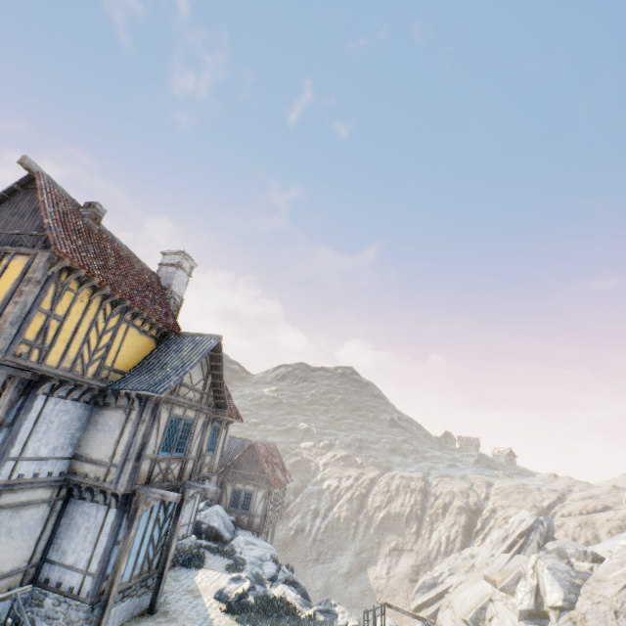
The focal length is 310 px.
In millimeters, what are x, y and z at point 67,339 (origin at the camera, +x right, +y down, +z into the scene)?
(-7368, 806, 9375)

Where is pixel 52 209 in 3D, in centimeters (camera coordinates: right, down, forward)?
(-802, -317, 962)

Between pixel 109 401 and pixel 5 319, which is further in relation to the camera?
pixel 109 401

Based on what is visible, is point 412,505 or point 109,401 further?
point 412,505

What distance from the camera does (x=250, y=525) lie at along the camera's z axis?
22984 mm

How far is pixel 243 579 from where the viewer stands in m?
13.4

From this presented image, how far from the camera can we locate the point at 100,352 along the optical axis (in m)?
10.6

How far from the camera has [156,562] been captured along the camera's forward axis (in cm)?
1179

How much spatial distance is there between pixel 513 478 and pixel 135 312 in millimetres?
80703

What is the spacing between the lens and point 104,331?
1064 cm

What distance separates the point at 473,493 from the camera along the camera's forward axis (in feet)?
176

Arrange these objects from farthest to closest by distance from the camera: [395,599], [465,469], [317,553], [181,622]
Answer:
[465,469]
[317,553]
[395,599]
[181,622]

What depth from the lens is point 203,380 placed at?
1386 centimetres

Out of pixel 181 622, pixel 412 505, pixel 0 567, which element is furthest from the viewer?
pixel 412 505

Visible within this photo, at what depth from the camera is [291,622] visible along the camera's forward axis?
37.7ft

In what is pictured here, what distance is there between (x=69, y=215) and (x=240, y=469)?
21.0m

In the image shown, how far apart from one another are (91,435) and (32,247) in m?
6.38

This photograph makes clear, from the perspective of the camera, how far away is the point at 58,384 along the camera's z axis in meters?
9.74

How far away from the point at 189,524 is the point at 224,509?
27.4ft

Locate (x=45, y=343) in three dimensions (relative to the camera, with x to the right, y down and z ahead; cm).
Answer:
(-745, 86, 872)

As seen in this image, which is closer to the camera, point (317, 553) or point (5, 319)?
point (5, 319)

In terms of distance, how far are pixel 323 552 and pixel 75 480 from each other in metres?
41.3

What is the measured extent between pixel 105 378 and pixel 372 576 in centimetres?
4229
